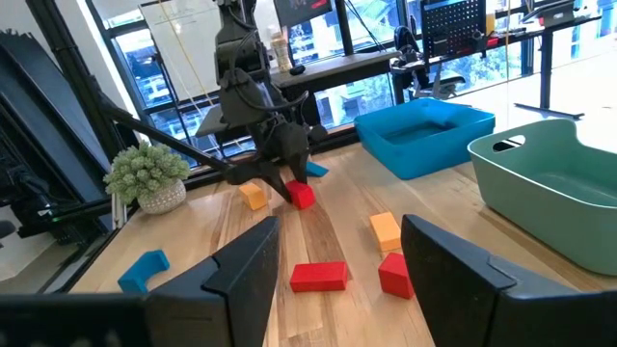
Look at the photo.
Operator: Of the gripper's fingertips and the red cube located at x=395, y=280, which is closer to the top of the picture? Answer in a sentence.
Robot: The gripper's fingertips are nearer the top of the picture than the red cube located at x=395, y=280.
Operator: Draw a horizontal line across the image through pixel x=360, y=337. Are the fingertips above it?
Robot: Yes.
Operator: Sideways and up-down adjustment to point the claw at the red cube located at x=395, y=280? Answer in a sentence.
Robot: The lateral and vertical move bringing the gripper in line with the red cube located at x=395, y=280 is 6.7 centimetres to the right and 14.6 centimetres down.
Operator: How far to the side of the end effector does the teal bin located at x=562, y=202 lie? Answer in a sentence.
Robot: Measured sideways from the fingers, the position of the teal bin located at x=562, y=202 is 19.9 centimetres to the right.
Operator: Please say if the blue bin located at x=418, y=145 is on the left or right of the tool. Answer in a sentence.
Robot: To grasp the blue bin located at x=418, y=145, the jaws have to slide right.
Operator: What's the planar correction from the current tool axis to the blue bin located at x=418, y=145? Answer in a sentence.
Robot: The gripper should go 15.4 centimetres to the right and 7.5 centimetres down.
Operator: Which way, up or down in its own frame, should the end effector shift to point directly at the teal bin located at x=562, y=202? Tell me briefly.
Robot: Shift down.
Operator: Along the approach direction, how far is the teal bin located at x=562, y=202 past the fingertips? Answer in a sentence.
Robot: To be level with the teal bin located at x=562, y=202, the gripper must still advance 14.1 centimetres.
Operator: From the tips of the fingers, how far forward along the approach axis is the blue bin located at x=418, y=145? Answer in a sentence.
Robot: The along-axis distance from the fingertips to the blue bin located at x=418, y=145 works out to 38.7 centimetres.
